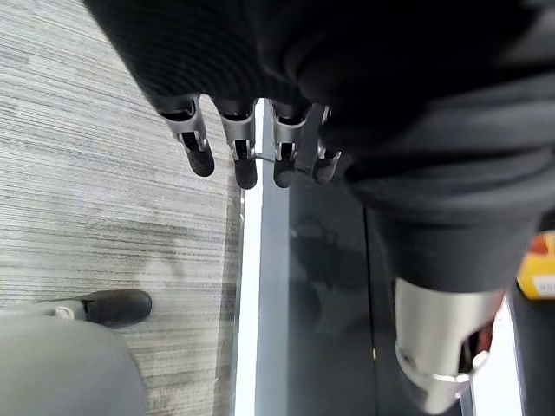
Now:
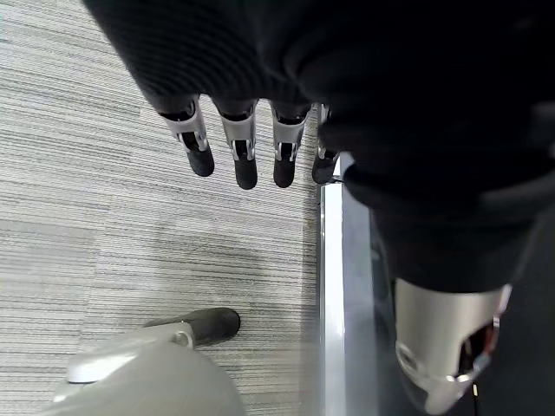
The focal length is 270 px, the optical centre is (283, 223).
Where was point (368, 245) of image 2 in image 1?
[286, 225]
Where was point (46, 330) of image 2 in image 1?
out of view
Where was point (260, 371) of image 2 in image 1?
[174, 351]
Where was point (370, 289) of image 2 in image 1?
[287, 265]
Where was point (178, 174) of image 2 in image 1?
[78, 136]
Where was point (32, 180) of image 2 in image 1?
out of view
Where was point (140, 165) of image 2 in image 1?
[29, 121]
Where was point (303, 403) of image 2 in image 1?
[220, 379]
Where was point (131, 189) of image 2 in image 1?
[15, 149]
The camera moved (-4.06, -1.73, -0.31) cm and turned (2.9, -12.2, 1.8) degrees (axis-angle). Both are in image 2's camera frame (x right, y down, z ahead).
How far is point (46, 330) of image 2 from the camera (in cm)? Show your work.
Match in image 1: out of view, so can't triangulate
Estimated depth ≈ 45.0 cm
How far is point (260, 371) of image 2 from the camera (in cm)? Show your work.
Match in image 1: (174, 351)
Lens distortion: small
With the camera's turn undone = (174, 351) rotated by (-2.9, 12.2, -1.8) degrees = (239, 362)
Parallax in x = 239 − 260 = -21 px
Pixels from centre = 239 − 283 = -44 px
Depth = (focal length × move right − pixels from centre × move ahead) / parallax = (270 × (-4.06) − (-44) × (-0.31)) / (-21) = (-1096.2 − 13.64) / (-21) = -1109.84 / (-21) = 52.8 cm
